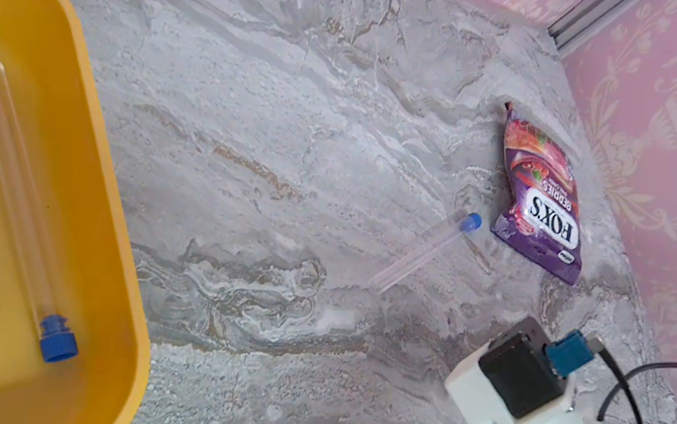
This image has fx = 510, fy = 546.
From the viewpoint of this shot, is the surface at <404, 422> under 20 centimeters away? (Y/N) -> N
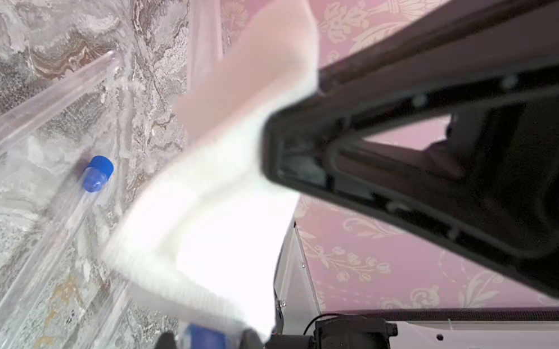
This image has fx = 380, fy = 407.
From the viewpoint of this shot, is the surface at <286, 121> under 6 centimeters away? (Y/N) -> N
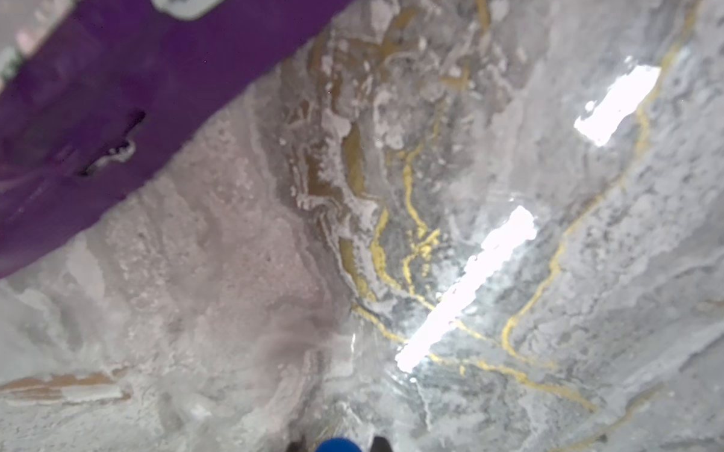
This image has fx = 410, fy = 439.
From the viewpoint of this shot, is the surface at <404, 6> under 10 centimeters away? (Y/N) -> Y
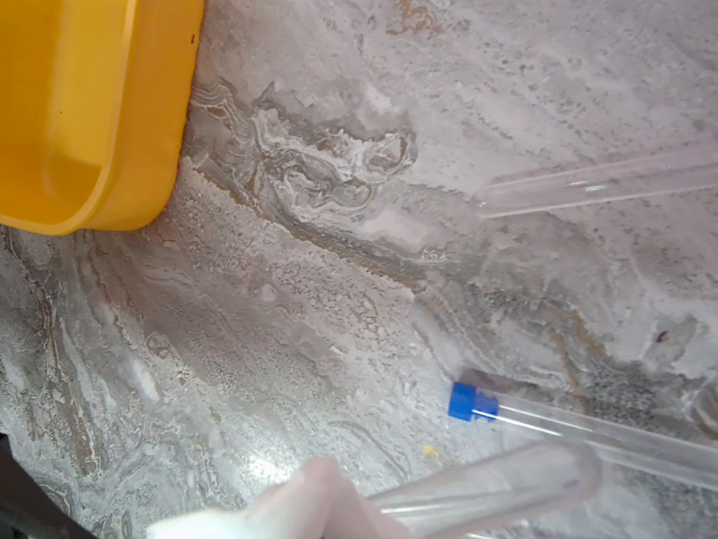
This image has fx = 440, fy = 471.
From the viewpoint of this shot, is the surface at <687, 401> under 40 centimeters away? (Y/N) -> Y
